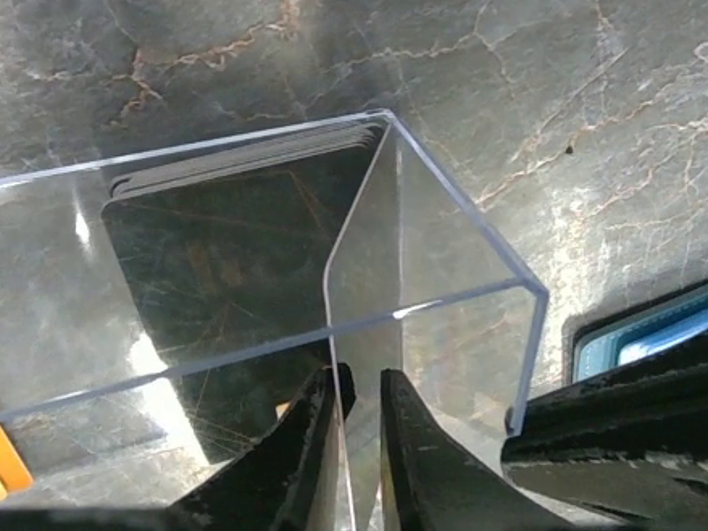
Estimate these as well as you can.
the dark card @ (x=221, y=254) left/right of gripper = left
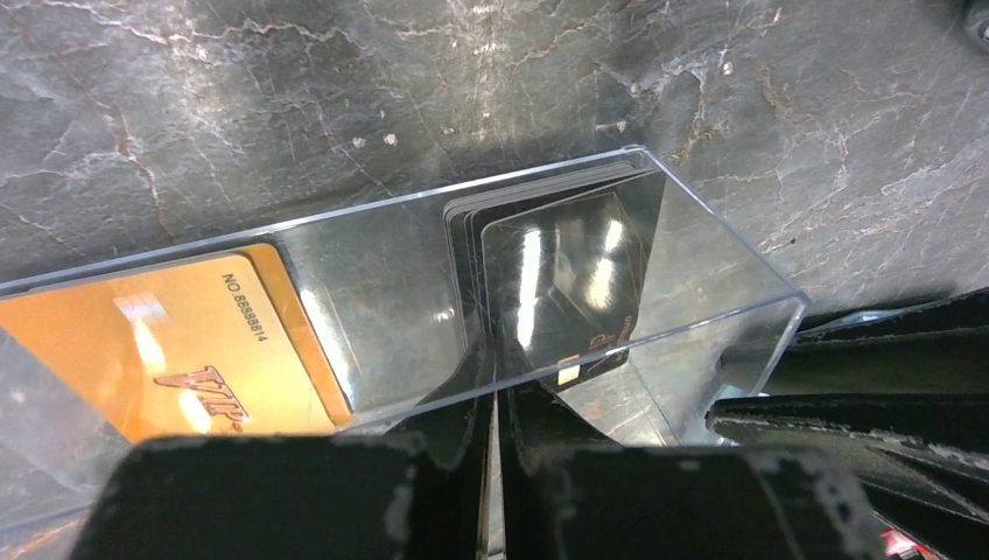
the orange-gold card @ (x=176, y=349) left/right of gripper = left
